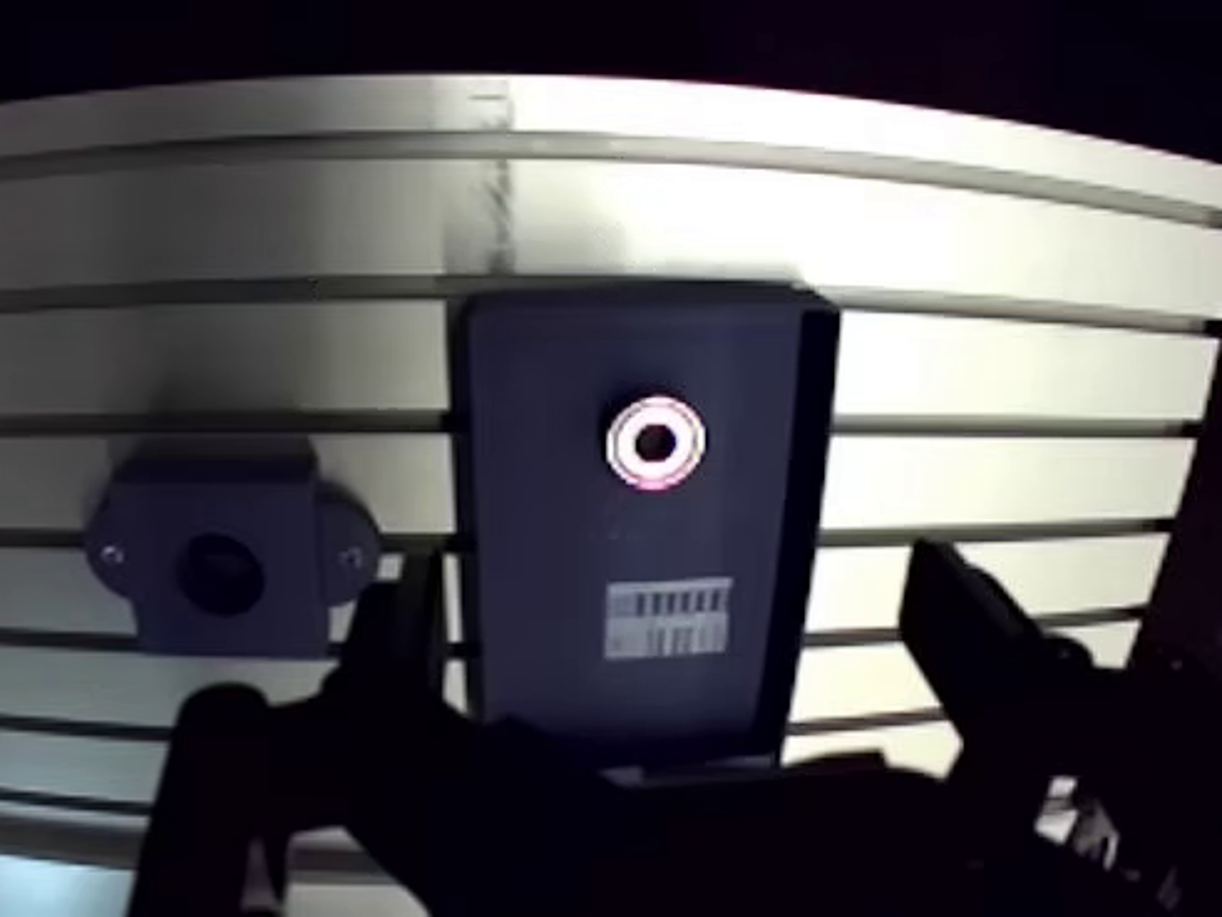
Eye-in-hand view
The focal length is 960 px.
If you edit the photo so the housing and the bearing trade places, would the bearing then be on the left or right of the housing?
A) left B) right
A
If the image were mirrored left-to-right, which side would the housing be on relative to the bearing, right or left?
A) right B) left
A
